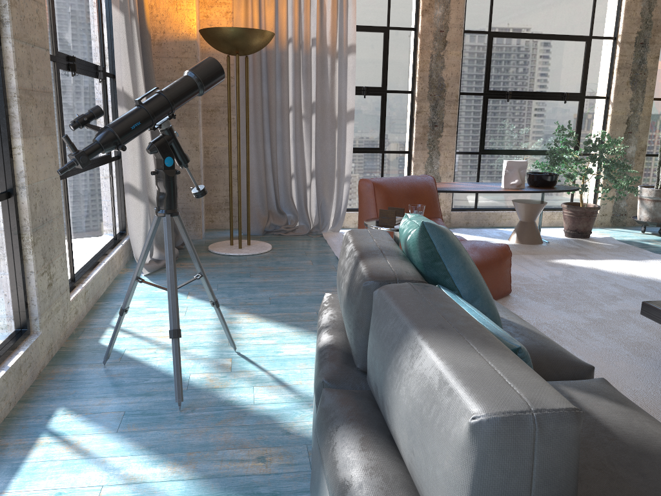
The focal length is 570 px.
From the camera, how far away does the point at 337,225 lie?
5.93 m

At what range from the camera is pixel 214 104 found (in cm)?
570

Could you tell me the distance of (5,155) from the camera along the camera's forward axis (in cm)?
240

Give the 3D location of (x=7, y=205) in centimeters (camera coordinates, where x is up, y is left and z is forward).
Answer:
(18, 138, 244)

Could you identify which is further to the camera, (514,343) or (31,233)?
(31,233)

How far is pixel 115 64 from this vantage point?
3707 mm

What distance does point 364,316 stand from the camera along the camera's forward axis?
1.80 m

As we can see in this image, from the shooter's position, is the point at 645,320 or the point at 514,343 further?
the point at 645,320

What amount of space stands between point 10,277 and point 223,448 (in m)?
1.23

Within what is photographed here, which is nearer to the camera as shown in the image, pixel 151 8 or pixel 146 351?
pixel 146 351

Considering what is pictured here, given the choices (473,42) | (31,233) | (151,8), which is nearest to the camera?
(31,233)

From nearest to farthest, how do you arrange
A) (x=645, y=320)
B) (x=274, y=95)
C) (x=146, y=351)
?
(x=146, y=351) < (x=645, y=320) < (x=274, y=95)

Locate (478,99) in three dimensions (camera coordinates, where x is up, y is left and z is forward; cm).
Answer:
(159, -159, 615)

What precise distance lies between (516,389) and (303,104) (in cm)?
492

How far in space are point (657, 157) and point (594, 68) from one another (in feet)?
4.36

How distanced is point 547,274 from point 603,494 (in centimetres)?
339

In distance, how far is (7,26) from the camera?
2324mm

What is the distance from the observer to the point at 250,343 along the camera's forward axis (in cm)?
299

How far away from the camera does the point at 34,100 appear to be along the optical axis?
2571mm

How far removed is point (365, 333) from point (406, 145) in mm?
4613

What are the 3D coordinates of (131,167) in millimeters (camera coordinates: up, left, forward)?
(565, 1400, 4023)

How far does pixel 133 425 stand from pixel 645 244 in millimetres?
5248

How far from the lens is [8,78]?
2368 mm
